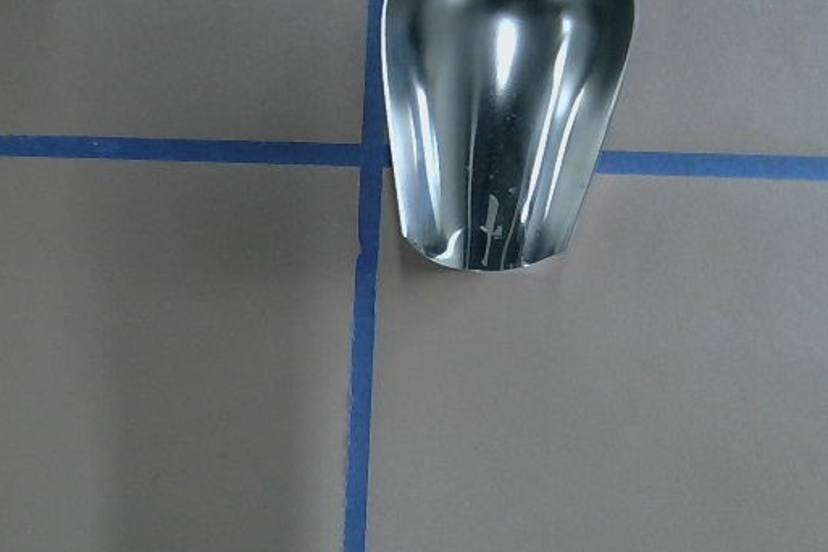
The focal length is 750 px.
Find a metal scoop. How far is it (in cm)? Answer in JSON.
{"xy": [509, 79], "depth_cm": 30.1}
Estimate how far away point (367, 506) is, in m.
0.338
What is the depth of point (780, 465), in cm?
32.5
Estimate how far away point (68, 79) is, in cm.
34.2
